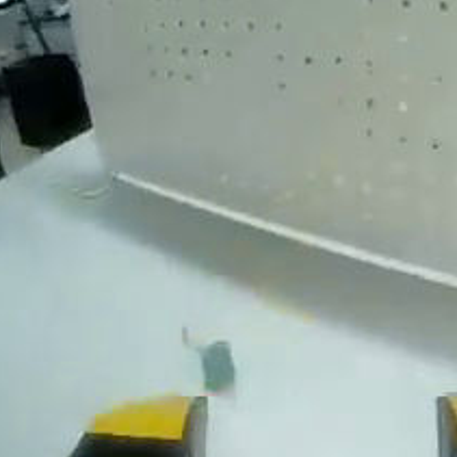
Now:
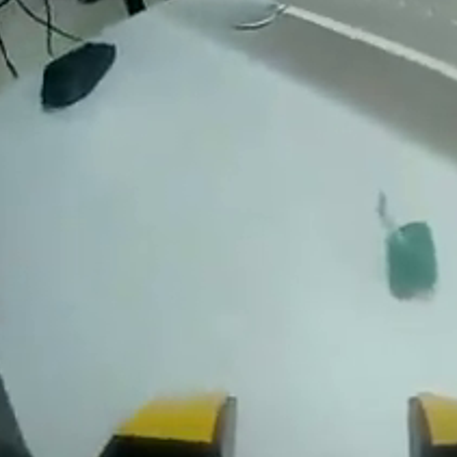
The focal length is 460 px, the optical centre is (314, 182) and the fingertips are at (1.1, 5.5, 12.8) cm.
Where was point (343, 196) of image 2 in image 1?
[166, 330]
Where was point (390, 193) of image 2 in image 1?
[191, 325]
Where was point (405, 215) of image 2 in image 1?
[212, 337]
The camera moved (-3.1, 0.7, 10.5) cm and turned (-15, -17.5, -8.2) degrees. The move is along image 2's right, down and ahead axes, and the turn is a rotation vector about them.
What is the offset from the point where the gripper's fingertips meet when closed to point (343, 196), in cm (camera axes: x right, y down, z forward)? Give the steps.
Same point in image 1: (166, 330)
Lens distortion: too large to triangulate
Estimated depth ≈ 27.2 cm
Right of the camera = (x - centre x) * depth / focal length = (343 - 314) * 27.2 / 460 = 1.7 cm
Down from the camera = (y - centre y) * depth / focal length = (196 - 182) * 27.2 / 460 = 0.8 cm
From the fingertips = (right, down, depth) - fingertips = (1.7, 0.8, 27.2) - (1.1, 5.5, 12.8) = (0.6, -4.7, 14.4) cm
Between the fingers? no
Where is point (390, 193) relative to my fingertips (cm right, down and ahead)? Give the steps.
Same point in image 1: (191, 325)
Lens distortion: too large to triangulate
Estimated depth ≈ 27.0 cm
Right of the camera = (x - centre x) * depth / focal length = (390 - 314) * 27.0 / 460 = 4.5 cm
Down from the camera = (y - centre y) * depth / focal length = (193 - 182) * 27.0 / 460 = 0.6 cm
From the fingertips = (right, down, depth) - fingertips = (4.5, 0.6, 27.0) - (1.1, 5.5, 12.8) = (3.4, -4.9, 14.2) cm
Between the fingers? no
